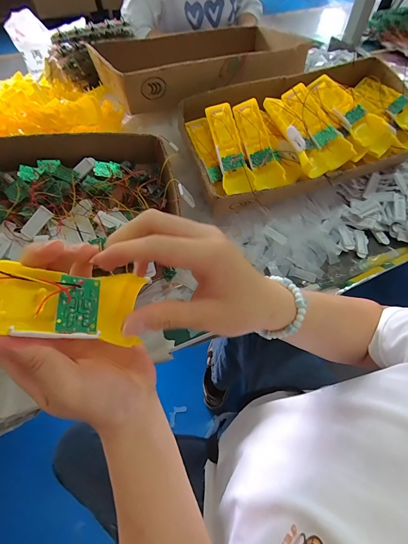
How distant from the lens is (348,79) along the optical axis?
0.637 m

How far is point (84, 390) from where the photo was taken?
175 mm

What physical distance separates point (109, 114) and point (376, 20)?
1.269 meters

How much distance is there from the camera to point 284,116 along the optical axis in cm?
50.6

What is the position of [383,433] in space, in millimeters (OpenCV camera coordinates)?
(129, 116, 207)

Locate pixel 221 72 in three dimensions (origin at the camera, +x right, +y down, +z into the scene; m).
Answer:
(0.034, -0.390, 0.566)

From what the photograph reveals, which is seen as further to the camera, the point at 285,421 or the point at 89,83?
the point at 89,83

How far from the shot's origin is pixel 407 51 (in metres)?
1.122

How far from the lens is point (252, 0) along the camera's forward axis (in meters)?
1.045

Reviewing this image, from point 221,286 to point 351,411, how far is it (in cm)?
17.5

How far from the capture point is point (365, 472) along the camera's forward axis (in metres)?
0.194

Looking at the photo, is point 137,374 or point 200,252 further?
point 137,374

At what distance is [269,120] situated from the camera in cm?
51.0

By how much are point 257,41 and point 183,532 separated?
38.20 inches

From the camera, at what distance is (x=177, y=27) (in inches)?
40.99

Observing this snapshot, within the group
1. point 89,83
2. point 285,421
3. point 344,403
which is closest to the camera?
point 344,403

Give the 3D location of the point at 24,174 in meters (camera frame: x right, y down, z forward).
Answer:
(-0.293, -0.160, 0.472)

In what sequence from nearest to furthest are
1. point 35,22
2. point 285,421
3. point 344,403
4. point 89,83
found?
point 344,403, point 285,421, point 89,83, point 35,22

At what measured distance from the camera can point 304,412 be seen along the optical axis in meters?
0.321

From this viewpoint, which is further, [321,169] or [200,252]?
[321,169]

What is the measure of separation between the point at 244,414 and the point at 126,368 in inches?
12.36

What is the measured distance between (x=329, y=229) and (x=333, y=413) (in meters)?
0.395

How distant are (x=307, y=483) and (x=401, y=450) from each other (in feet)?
0.260
